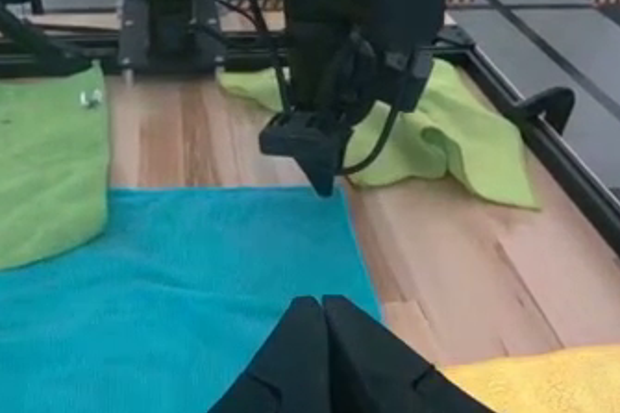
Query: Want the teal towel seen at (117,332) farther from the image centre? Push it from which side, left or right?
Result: Right.
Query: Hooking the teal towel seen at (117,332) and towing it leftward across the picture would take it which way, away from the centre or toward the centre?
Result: Away from the centre.
